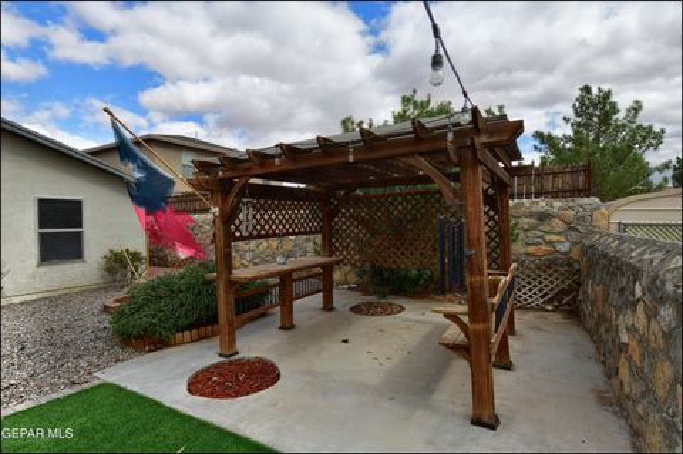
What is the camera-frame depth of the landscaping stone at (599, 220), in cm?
509.0
